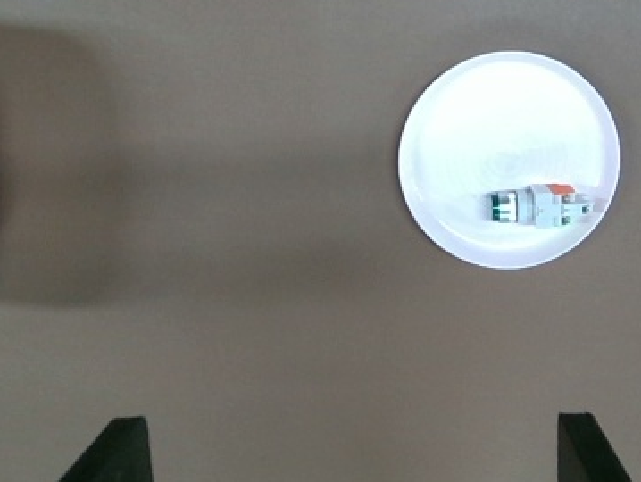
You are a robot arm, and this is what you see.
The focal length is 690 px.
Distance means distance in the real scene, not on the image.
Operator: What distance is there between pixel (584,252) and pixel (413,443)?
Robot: roughly 23.9 cm
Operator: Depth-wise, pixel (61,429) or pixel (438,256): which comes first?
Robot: pixel (438,256)
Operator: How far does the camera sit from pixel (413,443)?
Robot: roughly 65.8 cm
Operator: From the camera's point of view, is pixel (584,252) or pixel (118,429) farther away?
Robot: pixel (584,252)
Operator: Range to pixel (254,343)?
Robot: roughly 65.6 cm
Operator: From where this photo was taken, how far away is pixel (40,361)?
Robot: roughly 69.5 cm
